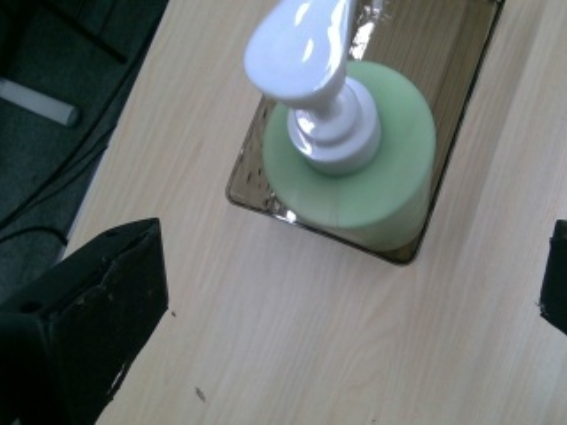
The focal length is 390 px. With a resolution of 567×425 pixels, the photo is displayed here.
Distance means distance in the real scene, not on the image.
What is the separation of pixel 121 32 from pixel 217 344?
1.338 m

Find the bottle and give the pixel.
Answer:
(369, 181)

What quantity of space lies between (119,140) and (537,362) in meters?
0.473

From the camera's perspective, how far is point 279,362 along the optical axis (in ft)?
1.175

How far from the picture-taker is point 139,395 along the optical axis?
0.404m

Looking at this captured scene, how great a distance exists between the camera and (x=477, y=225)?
31.5 cm

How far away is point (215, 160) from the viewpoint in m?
0.415

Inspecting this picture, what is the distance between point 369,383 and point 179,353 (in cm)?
19.0

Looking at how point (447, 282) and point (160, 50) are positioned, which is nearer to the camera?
point (447, 282)

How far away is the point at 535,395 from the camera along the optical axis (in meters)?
0.283

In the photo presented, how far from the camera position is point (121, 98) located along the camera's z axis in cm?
133.1

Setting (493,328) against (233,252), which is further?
(233,252)

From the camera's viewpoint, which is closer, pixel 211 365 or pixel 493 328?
pixel 493 328

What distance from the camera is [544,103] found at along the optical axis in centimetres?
31.0

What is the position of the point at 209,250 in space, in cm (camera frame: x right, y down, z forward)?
(-7.4, 3.9, 40.0)

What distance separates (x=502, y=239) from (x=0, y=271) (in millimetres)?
1574

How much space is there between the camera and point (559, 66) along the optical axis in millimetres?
310

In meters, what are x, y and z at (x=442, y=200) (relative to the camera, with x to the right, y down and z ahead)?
(0.140, -0.010, 0.328)
